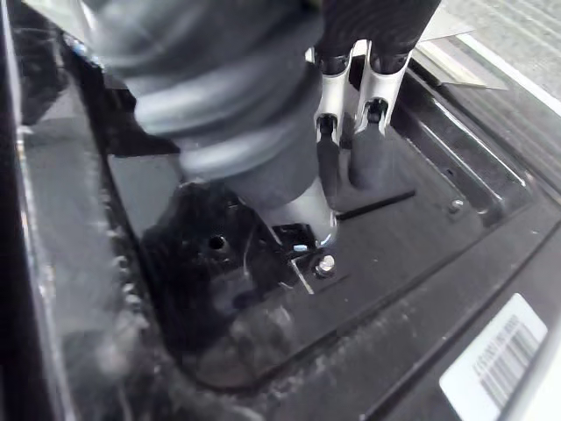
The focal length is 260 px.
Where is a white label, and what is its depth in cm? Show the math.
Pixel: (495, 364)
Endpoints: (472, 341), (519, 382)
Size in the image = √((519 - 472)² + (382 - 341)²) = 62 px
Physical size ≈ 1.9 cm
Depth = focal length × physical size / size in the image = 260 × 1.9 / 62 = 8.0 cm
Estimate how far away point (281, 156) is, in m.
0.058
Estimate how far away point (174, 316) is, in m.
0.077
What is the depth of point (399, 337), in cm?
7.9
